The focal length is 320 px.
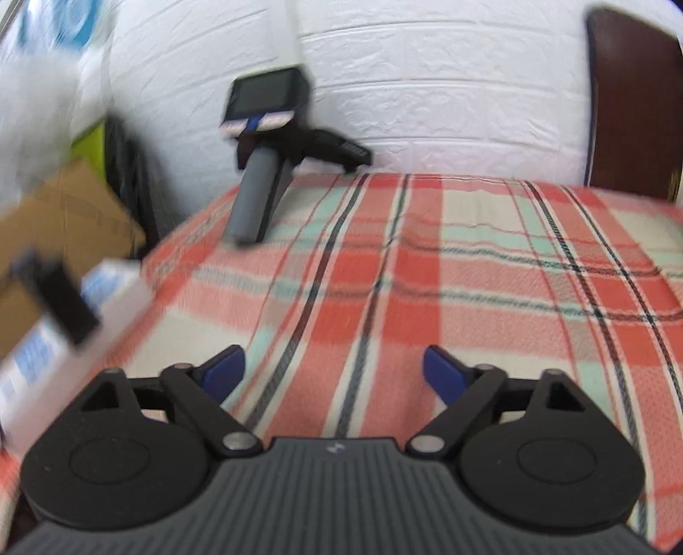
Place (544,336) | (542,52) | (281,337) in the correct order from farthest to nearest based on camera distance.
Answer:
1. (542,52)
2. (281,337)
3. (544,336)

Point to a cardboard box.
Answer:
[56, 222]

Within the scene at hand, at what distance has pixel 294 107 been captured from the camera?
25.5 cm

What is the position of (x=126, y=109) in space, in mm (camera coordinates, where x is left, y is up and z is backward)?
(372, 299, -424)

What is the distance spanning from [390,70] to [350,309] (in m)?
0.30

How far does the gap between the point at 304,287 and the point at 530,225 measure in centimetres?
19.8

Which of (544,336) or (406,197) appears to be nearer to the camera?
(544,336)

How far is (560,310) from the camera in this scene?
0.16 meters

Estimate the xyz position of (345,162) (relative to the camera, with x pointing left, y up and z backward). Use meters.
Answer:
(-0.013, 0.128, -0.341)

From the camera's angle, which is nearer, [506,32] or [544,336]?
[544,336]

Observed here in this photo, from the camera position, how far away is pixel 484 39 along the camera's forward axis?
0.26 metres

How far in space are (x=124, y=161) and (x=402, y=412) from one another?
514 mm

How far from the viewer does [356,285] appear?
0.680 feet

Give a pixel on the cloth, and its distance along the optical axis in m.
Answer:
(469, 278), 0.193 m

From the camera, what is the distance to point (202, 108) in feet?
1.31

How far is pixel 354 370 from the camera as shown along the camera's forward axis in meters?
0.15

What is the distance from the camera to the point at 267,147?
11.02 inches

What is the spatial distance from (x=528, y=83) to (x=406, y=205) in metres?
0.23

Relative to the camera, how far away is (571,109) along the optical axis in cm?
26.6

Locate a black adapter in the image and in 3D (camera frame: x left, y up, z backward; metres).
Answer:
(64, 308), at (0.156, -0.018, -0.135)

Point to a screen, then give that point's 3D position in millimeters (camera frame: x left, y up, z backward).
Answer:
[262, 94], at (68, 173, -264)
